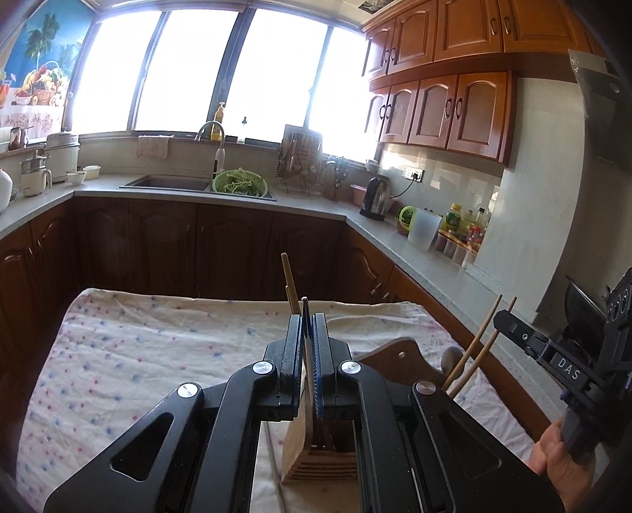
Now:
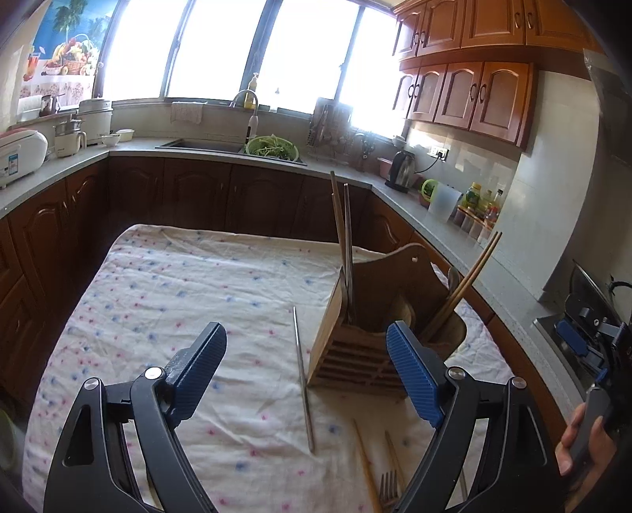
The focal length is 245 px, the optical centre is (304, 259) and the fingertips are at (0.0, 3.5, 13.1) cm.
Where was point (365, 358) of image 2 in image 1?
[342, 468]
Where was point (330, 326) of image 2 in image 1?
[296, 447]
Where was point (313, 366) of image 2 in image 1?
[286, 468]
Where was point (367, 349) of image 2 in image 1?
[342, 464]
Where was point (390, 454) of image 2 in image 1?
out of view
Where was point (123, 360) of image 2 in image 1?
[84, 455]
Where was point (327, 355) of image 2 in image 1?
[298, 469]
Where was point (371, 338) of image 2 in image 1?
[346, 458]
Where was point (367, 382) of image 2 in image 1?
[348, 478]
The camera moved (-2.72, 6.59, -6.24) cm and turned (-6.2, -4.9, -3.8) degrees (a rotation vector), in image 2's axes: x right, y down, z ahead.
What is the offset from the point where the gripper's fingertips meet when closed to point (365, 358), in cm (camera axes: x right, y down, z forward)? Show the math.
Same point in image 1: (342, 468)
Lens distortion: too large to triangulate
Depth by eye: about 23.2 cm
Right of the camera: about 6.4 cm
Down from the camera: about 10.2 cm
Offset = (right, down, depth) - fingertips = (6.4, 10.2, 23.2) - (0.0, 3.5, 13.1) = (6.4, 6.7, 10.1) cm
Between the fingers? no
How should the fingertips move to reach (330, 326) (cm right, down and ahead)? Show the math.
Same point in image 1: (296, 447)
Lens distortion: too large to triangulate
Depth by eye: about 22.9 cm
Right of the camera: about 2.5 cm
Down from the camera: about 6.5 cm
Offset = (right, down, depth) - fingertips = (2.5, 6.5, 22.9) - (0.0, 3.5, 13.1) = (2.5, 3.0, 9.8) cm
Between the fingers? no
